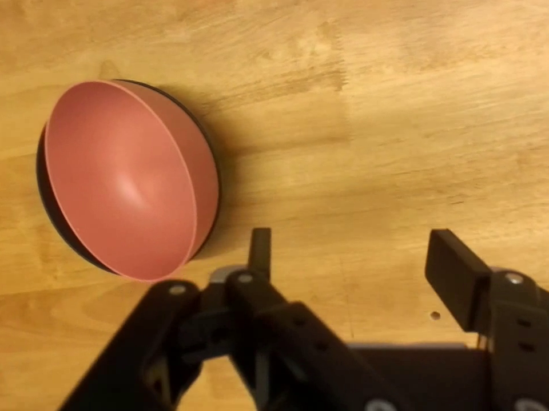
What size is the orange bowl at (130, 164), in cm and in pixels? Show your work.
True span ≈ 16.7 cm
Edges: (96, 81), (172, 273)
Apparent span = √((172 - 96)² + (273 - 81)²) = 206 px
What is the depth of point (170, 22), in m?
0.38
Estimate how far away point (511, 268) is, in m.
0.37
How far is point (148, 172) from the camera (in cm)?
41.3
